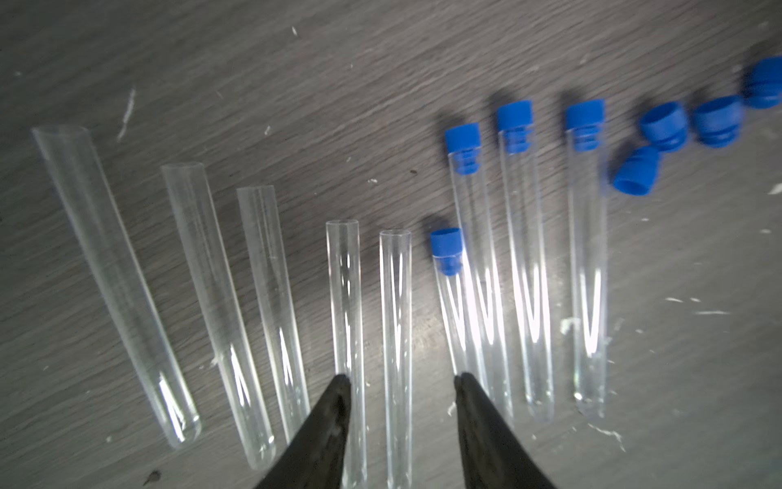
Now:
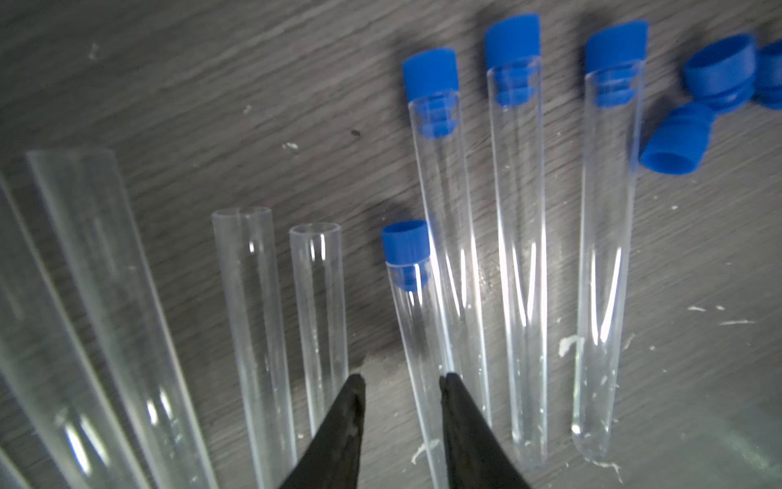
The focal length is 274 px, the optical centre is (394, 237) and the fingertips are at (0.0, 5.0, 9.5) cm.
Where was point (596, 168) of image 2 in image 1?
[578, 192]
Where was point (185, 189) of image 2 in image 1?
[308, 208]
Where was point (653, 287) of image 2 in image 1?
[634, 280]
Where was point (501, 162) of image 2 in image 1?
[510, 189]
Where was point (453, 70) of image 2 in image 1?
[477, 134]
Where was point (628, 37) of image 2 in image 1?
[590, 109]
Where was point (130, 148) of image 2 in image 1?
[280, 184]
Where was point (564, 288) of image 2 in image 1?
[561, 280]
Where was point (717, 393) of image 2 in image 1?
[703, 374]
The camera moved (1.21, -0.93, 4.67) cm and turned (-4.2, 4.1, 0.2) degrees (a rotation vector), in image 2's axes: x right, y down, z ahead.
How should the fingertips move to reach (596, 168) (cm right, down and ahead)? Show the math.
In image 1: (578, 192)
Lens distortion: small
Corrected for the turn = (578, 192) rotated by (4.2, -4.1, -0.2) degrees = (553, 173)
Disparity in x = 553 − 596 = -43 px
Pixels from centre = 553 − 394 = 159 px
Depth = (focal length × move right − pixels from centre × move ahead) / disparity = (274 × 1.21 − 159 × 4.67) / (-43) = (331.54 − 742.53) / (-43) = -410.99 / (-43) = 9.6 cm
Right of the camera = (x − centre x) × depth / focal length = (596 − 394) × 9.6 / 274 = 7.1 cm
Down from the camera = (y − centre y) × depth / focal length = (168 − 237) × 9.6 / 274 = -2.4 cm
From the fingertips = (right, down, depth) − fingertips = (7.1, -2.4, 9.6) − (0.0, 5.0, 9.5) = (7.1, -7.4, 0.1) cm
Between the fingers? no
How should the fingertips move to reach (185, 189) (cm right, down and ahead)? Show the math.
In image 1: (308, 208)
Lens distortion: small
Corrected for the turn = (308, 208) rotated by (4.2, -4.1, -0.2) degrees = (285, 187)
Disparity in x = 285 − 185 = 100 px
Pixels from centre = 285 − 394 = -109 px
Depth = (focal length × move right − pixels from centre × move ahead) / disparity = (274 × 1.21 − (-109) × 4.67) / 100 = (331.54 − (-509.03)) / 100 = 840.57 / 100 = 8.4 cm
Right of the camera = (x − centre x) × depth / focal length = (185 − 394) × 8.4 / 274 = -6.4 cm
Down from the camera = (y − centre y) × depth / focal length = (189 − 237) × 8.4 / 274 = -1.5 cm
From the fingertips = (right, down, depth) − fingertips = (-6.4, -1.5, 8.4) − (0.0, 5.0, 9.5) = (-6.4, -6.5, -1.1) cm
Between the fingers? no
